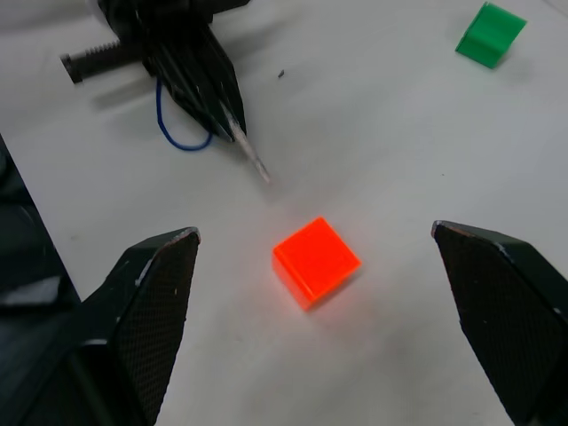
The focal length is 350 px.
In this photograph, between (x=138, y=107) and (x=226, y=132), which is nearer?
(x=226, y=132)

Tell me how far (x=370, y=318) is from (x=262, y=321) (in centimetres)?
5.2

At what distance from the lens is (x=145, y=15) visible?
17.3 centimetres

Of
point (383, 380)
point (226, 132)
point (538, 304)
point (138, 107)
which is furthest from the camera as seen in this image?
point (138, 107)

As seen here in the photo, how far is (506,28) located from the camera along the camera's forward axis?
0.238 meters

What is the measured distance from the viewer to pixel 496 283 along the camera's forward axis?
0.073m

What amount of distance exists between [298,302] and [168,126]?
134 mm

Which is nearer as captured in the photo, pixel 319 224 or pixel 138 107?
pixel 319 224

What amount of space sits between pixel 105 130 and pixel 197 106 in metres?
0.076

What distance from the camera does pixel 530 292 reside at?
0.063 metres

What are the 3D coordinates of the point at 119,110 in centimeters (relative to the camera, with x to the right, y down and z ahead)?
(-10.7, -6.5, 22.3)

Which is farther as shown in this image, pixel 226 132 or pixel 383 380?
pixel 226 132

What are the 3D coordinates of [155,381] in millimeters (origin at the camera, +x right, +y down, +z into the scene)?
(-26, 35, 69)

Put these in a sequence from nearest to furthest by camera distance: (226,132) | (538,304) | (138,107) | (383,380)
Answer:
(538,304)
(383,380)
(226,132)
(138,107)

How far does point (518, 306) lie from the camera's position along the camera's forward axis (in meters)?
0.066

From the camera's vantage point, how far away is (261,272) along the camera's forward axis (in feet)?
0.583

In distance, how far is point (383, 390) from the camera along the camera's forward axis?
0.489 ft

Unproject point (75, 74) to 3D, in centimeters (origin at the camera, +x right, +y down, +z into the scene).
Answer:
(-11.0, -7.2, 18.0)

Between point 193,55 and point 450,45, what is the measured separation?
19.8cm

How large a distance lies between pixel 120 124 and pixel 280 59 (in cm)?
11.9

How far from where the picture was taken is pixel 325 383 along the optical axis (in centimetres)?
15.4

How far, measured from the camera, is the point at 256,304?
17.1 cm

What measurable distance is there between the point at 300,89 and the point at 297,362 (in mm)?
172
